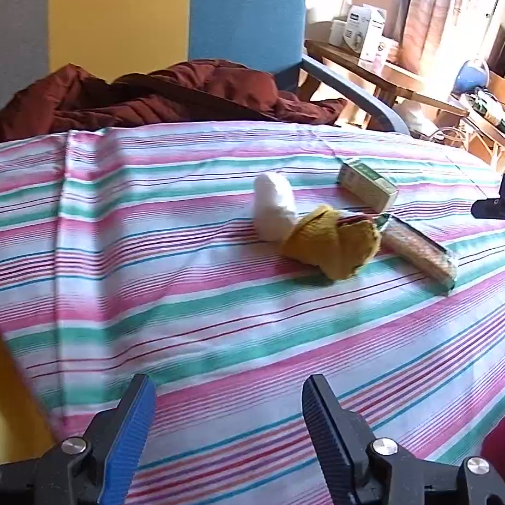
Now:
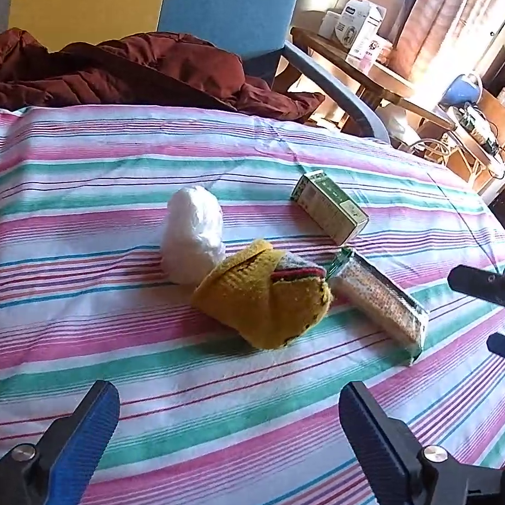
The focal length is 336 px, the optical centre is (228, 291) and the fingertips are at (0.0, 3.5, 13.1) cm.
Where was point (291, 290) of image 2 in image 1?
[352, 230]
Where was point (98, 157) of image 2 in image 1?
[183, 161]
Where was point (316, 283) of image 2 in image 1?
[368, 224]
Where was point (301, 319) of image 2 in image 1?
[362, 251]
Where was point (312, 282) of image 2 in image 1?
[365, 223]
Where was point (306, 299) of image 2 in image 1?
[363, 235]
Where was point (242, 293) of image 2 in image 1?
[318, 236]
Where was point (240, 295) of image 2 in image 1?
[317, 237]
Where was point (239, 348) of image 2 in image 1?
[320, 281]
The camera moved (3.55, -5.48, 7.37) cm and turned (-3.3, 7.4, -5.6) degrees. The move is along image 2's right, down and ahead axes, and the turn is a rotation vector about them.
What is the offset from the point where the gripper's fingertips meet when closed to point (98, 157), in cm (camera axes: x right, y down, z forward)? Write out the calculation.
Match in image 1: (183, 161)
Lens distortion: too large to triangulate
Estimated depth ≈ 26.6 cm
Right of the camera ≈ -11.5 cm
Down from the camera ≈ -11.9 cm
From the fingertips = (right, down, depth) − fingertips = (-11.5, -11.9, 26.6) − (0.0, 3.5, 13.1) = (-11.5, -15.4, 13.5) cm
Between the fingers? no
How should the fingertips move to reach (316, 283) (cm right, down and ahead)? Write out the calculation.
Match in image 1: (368, 224)
Lens distortion: too large to triangulate
Estimated depth ≈ 18.6 cm
Right of the camera = (x − centre x) × depth / focal length = (316 − 228) × 18.6 / 336 = 4.9 cm
Down from the camera = (y − centre y) × depth / focal length = (283 − 291) × 18.6 / 336 = -0.4 cm
From the fingertips = (right, down, depth) − fingertips = (4.9, -0.4, 18.6) − (0.0, 3.5, 13.1) = (4.9, -3.9, 5.5) cm
Between the fingers? no
